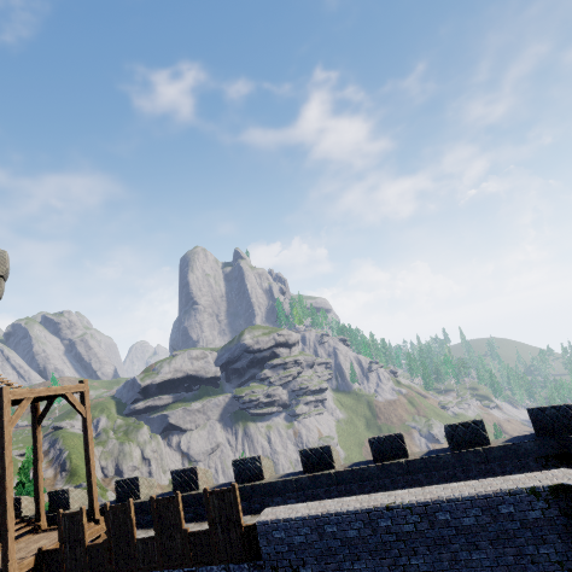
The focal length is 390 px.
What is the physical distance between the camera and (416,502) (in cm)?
1048

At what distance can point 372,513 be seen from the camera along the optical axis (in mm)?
10749

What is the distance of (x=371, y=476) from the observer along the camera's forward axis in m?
14.7

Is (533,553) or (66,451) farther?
(66,451)

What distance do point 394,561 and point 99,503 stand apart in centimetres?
1436

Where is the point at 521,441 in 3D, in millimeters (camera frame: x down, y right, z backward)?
(5350, 8130, -13709)

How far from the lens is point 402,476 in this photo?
14406 mm

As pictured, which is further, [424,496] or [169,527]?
[169,527]

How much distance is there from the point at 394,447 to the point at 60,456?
2984 inches

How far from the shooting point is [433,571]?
1014 cm

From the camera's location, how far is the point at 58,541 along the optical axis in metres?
13.8

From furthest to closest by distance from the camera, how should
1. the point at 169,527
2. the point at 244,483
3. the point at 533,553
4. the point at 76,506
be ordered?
the point at 76,506 → the point at 244,483 → the point at 169,527 → the point at 533,553

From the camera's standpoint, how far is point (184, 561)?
12391 millimetres

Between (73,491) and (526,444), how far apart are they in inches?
775

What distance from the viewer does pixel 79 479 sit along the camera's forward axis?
210 feet

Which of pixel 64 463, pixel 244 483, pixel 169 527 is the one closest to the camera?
pixel 169 527

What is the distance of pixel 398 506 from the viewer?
10.6 m

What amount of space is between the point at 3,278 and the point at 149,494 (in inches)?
716

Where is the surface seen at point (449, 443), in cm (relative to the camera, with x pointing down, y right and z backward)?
(573, 593, -1439)

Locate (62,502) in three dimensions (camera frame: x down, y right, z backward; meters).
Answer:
(10.32, -10.72, -18.38)

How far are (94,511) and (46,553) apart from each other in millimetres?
2781

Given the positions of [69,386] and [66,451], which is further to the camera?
[66,451]

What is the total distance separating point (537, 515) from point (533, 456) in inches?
174
